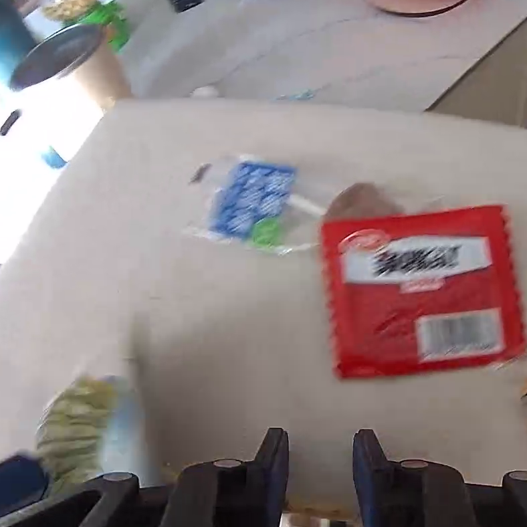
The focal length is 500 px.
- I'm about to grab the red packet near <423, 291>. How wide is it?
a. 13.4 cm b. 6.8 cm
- b. 6.8 cm
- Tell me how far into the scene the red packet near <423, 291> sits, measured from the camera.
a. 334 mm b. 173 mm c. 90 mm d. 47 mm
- b. 173 mm
